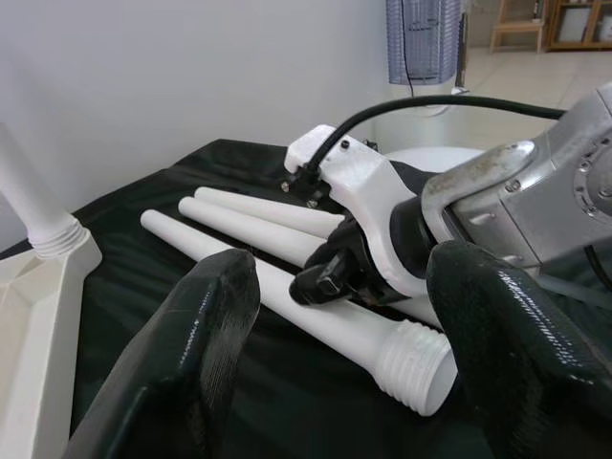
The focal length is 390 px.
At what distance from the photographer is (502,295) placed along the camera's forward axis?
6.8 cm

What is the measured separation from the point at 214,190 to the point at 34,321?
9.09 inches

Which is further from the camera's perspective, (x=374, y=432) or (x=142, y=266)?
(x=142, y=266)

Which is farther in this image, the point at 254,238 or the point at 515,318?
the point at 254,238

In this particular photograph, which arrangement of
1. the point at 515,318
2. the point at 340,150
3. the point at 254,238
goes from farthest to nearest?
the point at 254,238, the point at 340,150, the point at 515,318

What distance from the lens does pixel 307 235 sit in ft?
1.127

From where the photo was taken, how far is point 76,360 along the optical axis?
32.9 centimetres

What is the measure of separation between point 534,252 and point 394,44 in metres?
1.139

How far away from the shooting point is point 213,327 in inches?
2.64

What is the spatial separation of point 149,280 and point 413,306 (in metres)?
0.272

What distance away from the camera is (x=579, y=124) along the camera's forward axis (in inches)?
6.09

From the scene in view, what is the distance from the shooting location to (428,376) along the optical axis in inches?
8.34

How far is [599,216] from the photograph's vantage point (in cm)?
16.5

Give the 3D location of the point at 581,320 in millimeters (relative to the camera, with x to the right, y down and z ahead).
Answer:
(188, 64, 265)

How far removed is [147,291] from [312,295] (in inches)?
8.20

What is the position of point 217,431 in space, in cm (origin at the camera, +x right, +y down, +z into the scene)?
(-1.7, 3.7, 7.0)

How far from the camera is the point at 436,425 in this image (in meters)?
0.220

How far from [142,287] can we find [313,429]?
24.3 cm

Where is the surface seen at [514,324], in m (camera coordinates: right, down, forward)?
(0.034, 0.016, 0.063)

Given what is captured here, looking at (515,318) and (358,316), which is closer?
(515,318)

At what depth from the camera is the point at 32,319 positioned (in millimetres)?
361

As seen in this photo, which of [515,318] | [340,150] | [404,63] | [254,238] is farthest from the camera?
[404,63]

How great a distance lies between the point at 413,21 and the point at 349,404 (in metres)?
1.153
